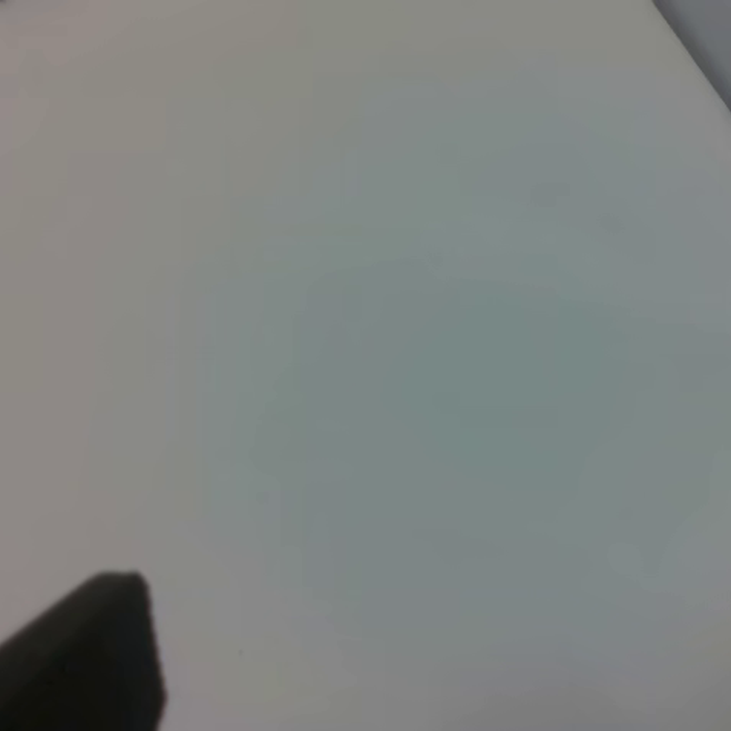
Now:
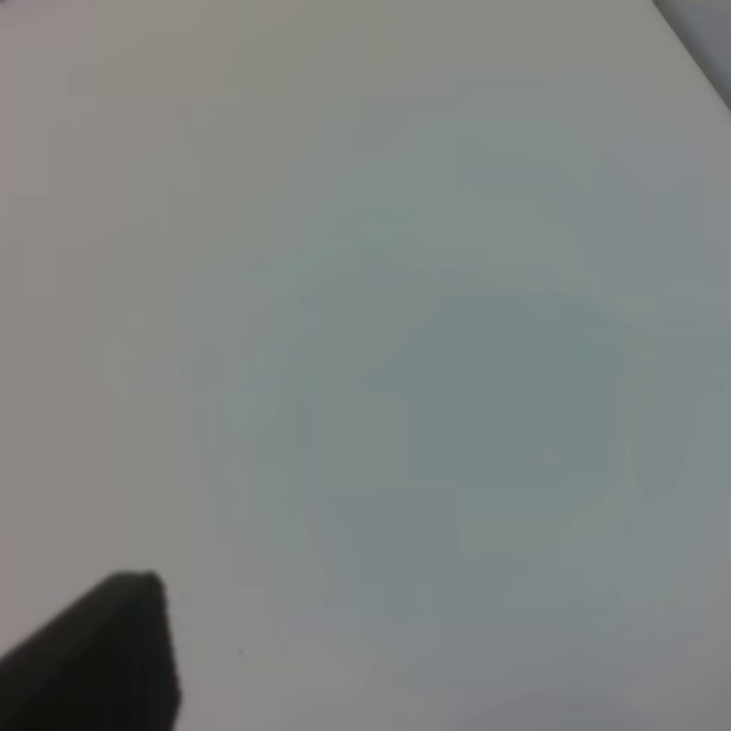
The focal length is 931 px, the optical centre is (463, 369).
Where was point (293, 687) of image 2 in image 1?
[287, 688]
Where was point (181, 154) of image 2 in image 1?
[177, 150]
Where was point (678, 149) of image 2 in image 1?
[677, 149]
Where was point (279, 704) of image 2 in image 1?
[273, 705]
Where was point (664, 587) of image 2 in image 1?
[663, 588]
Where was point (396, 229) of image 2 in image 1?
[393, 227]
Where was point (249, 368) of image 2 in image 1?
[243, 366]
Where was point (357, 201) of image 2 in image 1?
[354, 199]
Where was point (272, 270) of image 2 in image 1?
[267, 267]
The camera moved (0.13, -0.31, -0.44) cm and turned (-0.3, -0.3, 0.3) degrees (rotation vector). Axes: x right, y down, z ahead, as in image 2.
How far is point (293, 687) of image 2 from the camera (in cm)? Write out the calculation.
Match in image 1: (287, 688)
Lens distortion: small
Corrected for the turn = (287, 688) rotated by (0.3, 0.3, -0.3) degrees = (294, 683)
Shift in y = 683 - 687 = -4 px, too small to triangulate
Estimated depth ≈ 35.6 cm
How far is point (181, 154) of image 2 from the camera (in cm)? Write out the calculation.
Match in image 1: (177, 150)
Lens distortion: small
Corrected for the turn = (177, 150) rotated by (0.3, 0.3, -0.3) degrees = (181, 147)
Shift in y = 147 - 154 = -7 px, too small to triangulate
Estimated depth ≈ 52.8 cm
